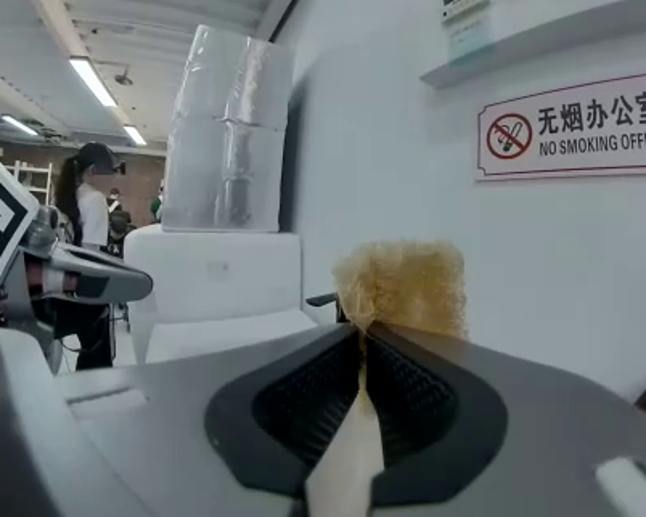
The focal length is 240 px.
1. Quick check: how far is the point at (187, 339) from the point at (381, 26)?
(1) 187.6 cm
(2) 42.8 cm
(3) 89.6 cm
3
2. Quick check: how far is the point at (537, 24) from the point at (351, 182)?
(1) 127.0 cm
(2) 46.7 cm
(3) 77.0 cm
2
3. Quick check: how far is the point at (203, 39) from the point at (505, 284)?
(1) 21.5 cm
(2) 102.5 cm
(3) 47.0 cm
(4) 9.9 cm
2
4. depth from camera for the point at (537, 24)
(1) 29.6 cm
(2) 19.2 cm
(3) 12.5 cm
3
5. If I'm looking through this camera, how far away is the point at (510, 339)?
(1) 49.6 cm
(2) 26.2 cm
2
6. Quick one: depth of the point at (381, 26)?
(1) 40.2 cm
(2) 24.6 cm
1
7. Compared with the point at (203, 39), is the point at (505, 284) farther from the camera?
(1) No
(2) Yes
1
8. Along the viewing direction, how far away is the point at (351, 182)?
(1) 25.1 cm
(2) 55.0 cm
2
